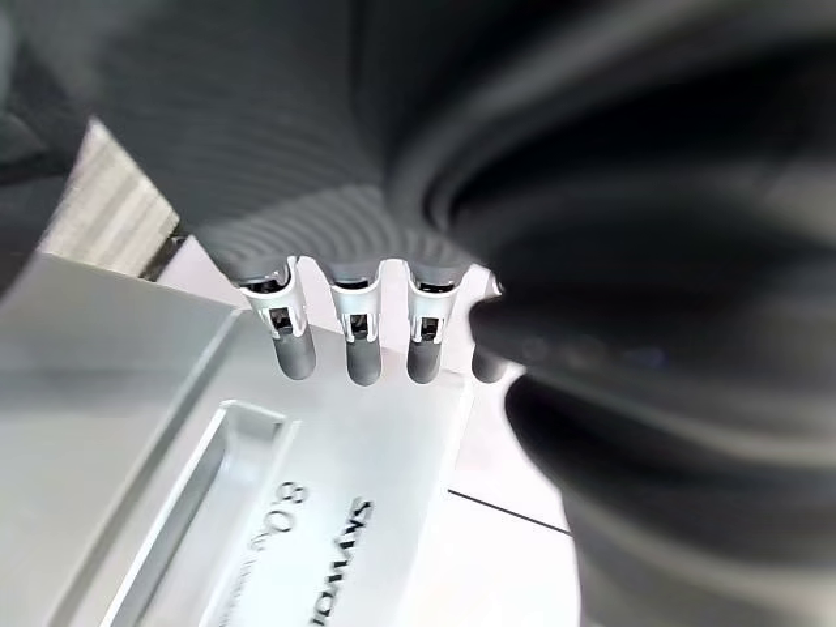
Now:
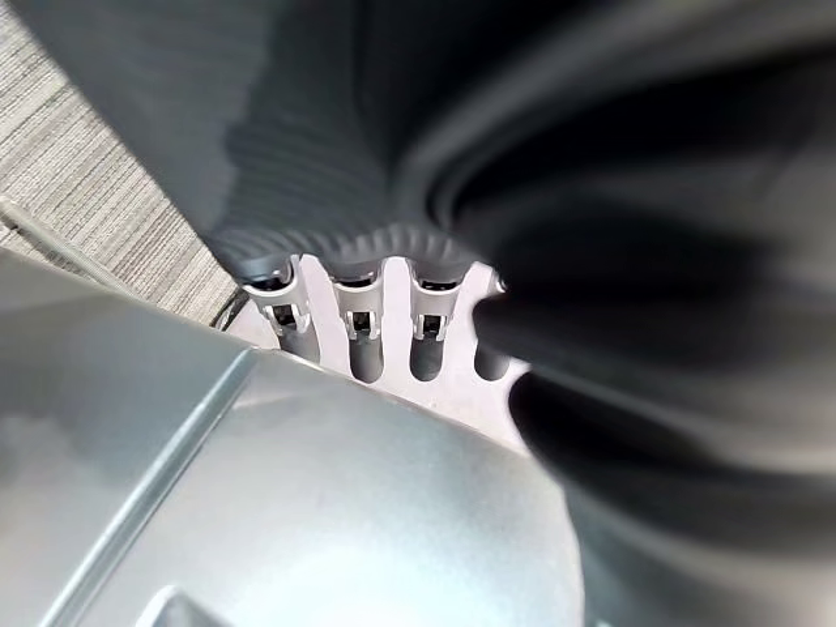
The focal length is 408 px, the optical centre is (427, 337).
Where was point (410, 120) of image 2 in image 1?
on the gripper
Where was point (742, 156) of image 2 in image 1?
on the gripper
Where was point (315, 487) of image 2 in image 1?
hidden
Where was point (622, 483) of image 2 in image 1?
on the gripper
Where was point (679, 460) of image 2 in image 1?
on the gripper
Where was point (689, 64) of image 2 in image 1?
on the gripper
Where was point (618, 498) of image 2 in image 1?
on the gripper
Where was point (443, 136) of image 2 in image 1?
on the gripper
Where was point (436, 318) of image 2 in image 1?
on the gripper
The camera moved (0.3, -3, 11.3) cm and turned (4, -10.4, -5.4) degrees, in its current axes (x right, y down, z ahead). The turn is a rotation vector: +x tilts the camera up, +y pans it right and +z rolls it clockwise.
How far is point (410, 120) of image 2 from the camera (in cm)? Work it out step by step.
Match in image 1: it moves with the camera, so can't triangulate
Depth by eye ≈ 6.1 cm
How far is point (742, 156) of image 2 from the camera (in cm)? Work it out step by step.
Match in image 1: it moves with the camera, so can't triangulate
Depth by eye ≈ 4.3 cm
